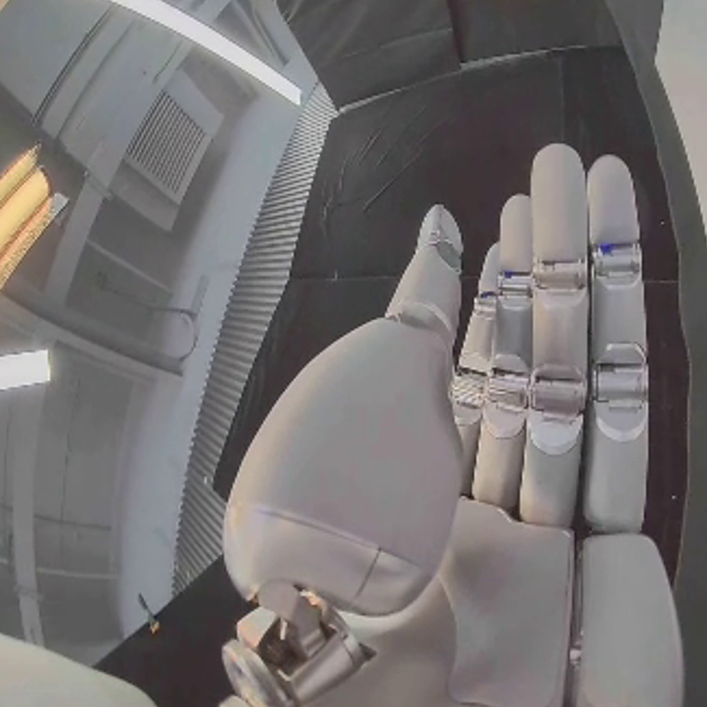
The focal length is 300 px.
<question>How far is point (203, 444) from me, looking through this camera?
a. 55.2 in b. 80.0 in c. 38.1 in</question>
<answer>a</answer>
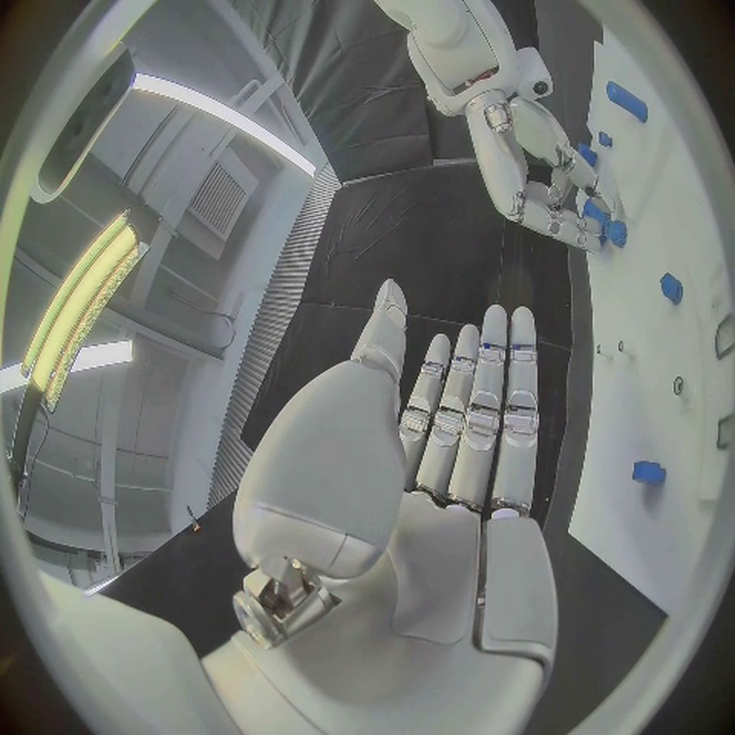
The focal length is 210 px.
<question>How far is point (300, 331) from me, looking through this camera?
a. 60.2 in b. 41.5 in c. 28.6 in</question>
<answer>b</answer>
